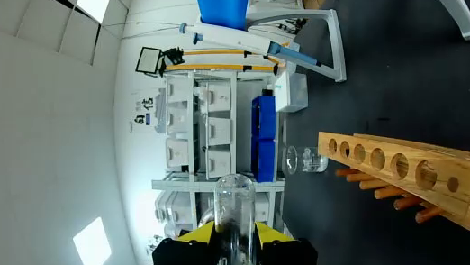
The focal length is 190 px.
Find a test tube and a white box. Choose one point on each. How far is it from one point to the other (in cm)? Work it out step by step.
Test tube: pixel (230, 264), depth ≈ 11.3 cm
White box: pixel (219, 131), depth ≈ 175.0 cm
Difference across the image ≈ 32.7 cm
Depth difference = 175.0 - 11.3 = 163.7 cm
Total distance = sqrt(difference across the image^2 + depth difference^2) = sqrt(32.7^2 + 163.7^2) = 166.9 cm
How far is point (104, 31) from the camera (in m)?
1.663
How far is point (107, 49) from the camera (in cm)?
183.7
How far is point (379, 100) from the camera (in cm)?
21.7
